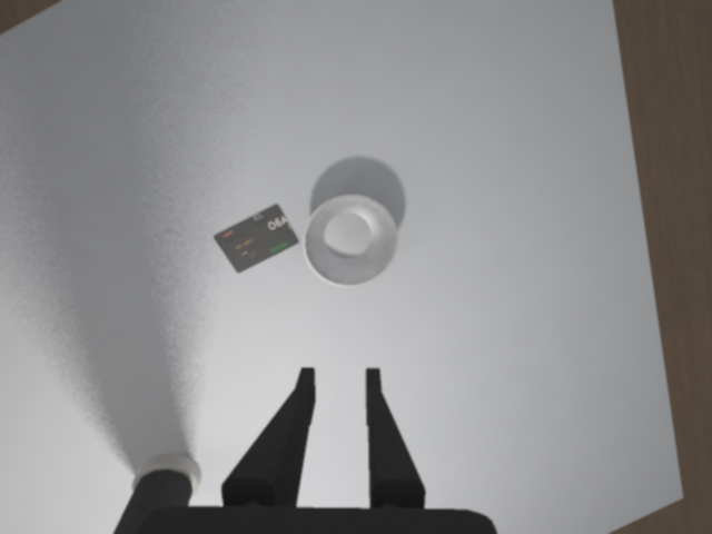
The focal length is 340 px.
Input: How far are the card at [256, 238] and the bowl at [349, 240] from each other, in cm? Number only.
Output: 11.2
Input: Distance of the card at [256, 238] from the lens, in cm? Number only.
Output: 40.7
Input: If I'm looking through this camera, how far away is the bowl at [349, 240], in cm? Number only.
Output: 42.1
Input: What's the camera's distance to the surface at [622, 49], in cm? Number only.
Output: 123.9
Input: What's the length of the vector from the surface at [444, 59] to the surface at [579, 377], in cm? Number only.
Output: 52.5
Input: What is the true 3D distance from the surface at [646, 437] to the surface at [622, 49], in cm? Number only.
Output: 133.2
